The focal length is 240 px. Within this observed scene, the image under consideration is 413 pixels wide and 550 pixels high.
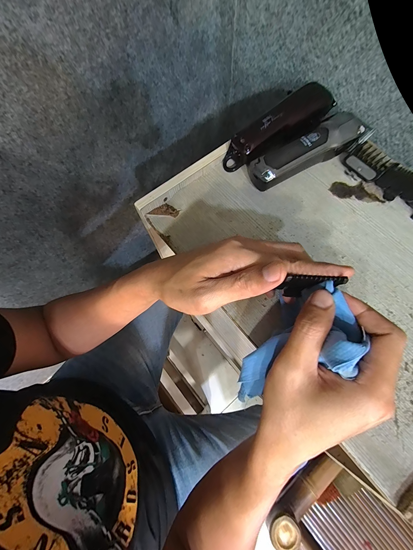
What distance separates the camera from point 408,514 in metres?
0.190

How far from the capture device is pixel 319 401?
0.163 m

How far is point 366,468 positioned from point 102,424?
0.343 metres

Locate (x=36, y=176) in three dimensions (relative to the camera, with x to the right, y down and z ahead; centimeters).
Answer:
(-29.6, -17.2, 41.2)

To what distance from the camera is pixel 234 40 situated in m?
0.421

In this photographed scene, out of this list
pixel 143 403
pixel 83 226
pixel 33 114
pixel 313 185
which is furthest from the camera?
pixel 83 226

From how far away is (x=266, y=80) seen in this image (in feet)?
1.389

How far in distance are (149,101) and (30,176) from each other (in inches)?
10.09

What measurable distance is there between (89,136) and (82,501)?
1.757ft

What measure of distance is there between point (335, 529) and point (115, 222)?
1.029 metres

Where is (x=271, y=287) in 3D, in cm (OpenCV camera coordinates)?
(4.8, 1.0, 17.6)

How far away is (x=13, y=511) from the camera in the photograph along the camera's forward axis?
200 mm

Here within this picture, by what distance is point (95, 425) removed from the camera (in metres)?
0.349

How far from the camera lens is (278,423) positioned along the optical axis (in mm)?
177

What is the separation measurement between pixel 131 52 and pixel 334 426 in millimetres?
544

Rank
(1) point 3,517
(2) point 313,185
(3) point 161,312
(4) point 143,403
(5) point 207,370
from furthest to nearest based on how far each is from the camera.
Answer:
(5) point 207,370
(3) point 161,312
(4) point 143,403
(2) point 313,185
(1) point 3,517

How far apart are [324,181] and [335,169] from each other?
0.083 feet

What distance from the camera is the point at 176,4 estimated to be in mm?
372

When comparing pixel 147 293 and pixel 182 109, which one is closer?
pixel 147 293

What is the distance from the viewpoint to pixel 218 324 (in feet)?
1.729

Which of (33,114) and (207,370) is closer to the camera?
(33,114)

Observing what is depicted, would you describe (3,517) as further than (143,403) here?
No

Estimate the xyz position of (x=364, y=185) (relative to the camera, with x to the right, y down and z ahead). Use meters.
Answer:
(0.204, -0.115, 0.306)
